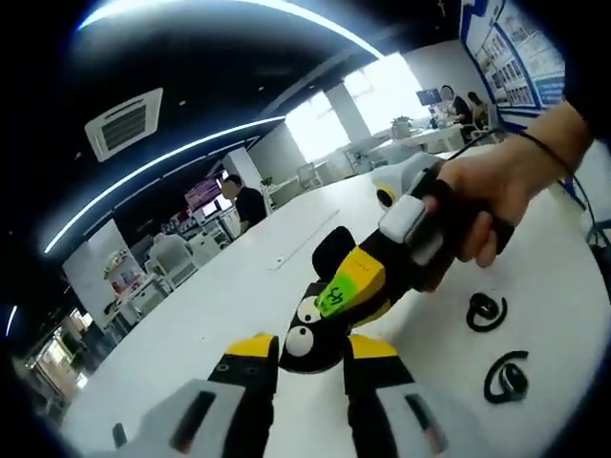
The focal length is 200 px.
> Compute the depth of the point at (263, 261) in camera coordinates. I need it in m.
Around 0.51 meters.
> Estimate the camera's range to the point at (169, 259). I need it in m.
Roughly 1.97 meters from the viewpoint.
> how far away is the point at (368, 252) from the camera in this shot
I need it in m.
I'd estimate 0.13 meters.
